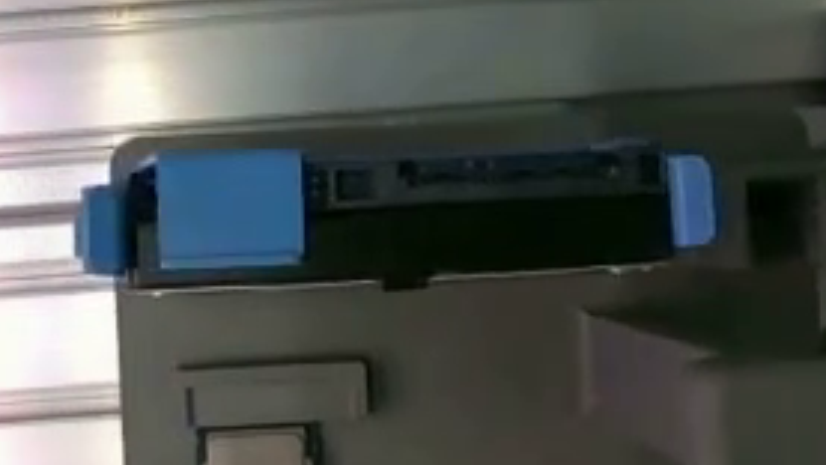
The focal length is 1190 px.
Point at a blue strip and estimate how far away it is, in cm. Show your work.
Position in the image: (228, 201)
Endpoints: (160, 212), (303, 207)
Apparent size = √((303 − 160)² + (212 − 207)²) = 143 px
True size ≈ 2.6 cm
Distance = focal length × true size / apparent size = 1190 × 2.6 / 143 = 21.6 cm
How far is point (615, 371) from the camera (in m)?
0.330
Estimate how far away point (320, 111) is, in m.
0.375
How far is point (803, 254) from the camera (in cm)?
34.4
